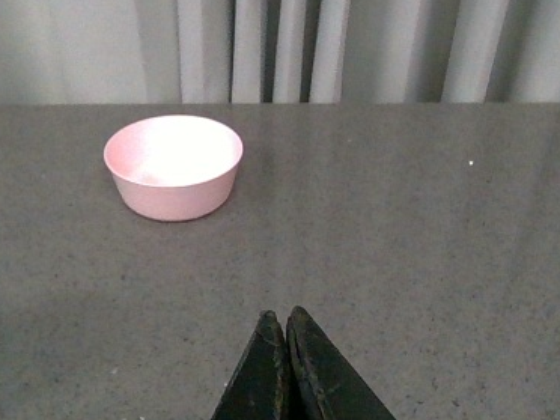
In the comparison between point (365, 30) and point (434, 274), the closer to the camera is point (434, 274).
From the lens, point (110, 360) is about 38.0cm away.
The depth of point (509, 127) is 68.3cm.
Measured from the camera, point (50, 256) is 46.1cm away.
The straight-line distance between point (365, 30) and point (434, 274) is 32.2cm.
The range from the camera to point (390, 271) is 46.7cm.
The depth at point (414, 182) is 57.6cm.
Straight-line distance, point (390, 271) to point (50, 256): 26.5cm.
